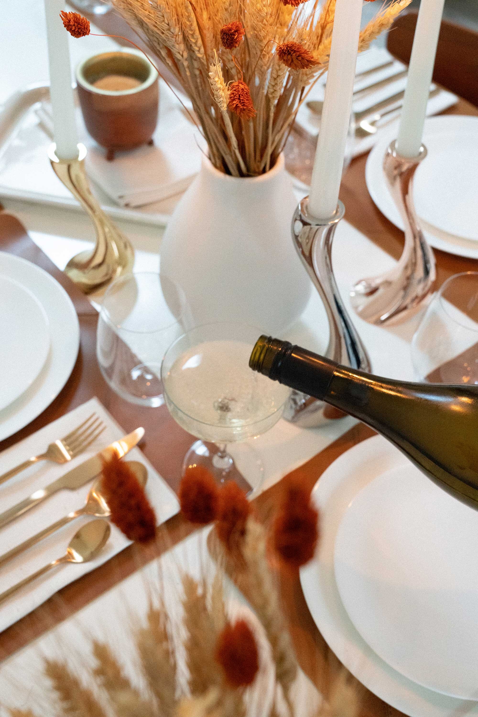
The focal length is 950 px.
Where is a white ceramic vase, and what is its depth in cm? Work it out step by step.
Location: (236, 249)
Opposite edges: (208, 160), (263, 330)
Span in the image = √((263 - 208)² + (330 - 160)²) = 179 px
True span ≈ 15.3 cm
Distance from the camera = focal length · true span / span in the image = 950 · 15.3 / 179 = 81.2 cm
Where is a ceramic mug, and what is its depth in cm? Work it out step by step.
Location: (119, 100)
Opposite edges: (112, 52), (126, 148)
Span in the image = √((126 - 112)² + (148 - 52)²) = 97 px
True span ≈ 10.1 cm
Distance from the camera = focal length · true span / span in the image = 950 · 10.1 / 97 = 98.9 cm
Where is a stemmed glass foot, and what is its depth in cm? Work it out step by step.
Location: (228, 463)
Opposite edges: (188, 450), (263, 475)
Span in the image = √((263 - 188)² + (475 - 450)²) = 79 px
True span ≈ 6.7 cm
Distance from the camera = focal length · true span / span in the image = 950 · 6.7 / 79 = 80.6 cm
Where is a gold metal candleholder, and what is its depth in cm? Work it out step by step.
Location: (412, 261)
Opposite edges: (390, 323), (422, 146)
Span in the image = √((422 - 390)² + (323 - 146)²) = 180 px
True span ≈ 17.3 cm
Distance from the camera = focal length · true span / span in the image = 950 · 17.3 / 180 = 91.3 cm
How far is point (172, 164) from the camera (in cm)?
102.2
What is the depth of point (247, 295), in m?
0.81
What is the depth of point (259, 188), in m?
0.78
